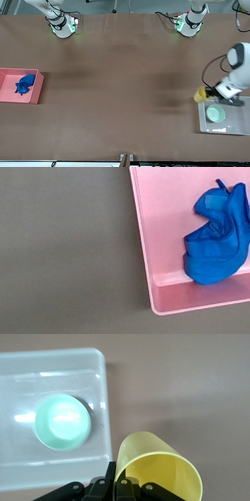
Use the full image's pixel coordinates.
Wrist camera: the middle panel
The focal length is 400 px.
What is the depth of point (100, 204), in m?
0.639
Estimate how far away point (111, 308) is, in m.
0.660
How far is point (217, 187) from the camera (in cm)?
63.3
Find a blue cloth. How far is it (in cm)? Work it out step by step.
Location: (221, 235)
Opposite edges: (190, 277), (246, 192)
Size in the image = √((246 − 190)² + (277 − 192)²) = 102 px
Physical size ≈ 15.9 cm
Depth = focal length × physical size / size in the image = 400 × 15.9 / 102 = 62.4 cm
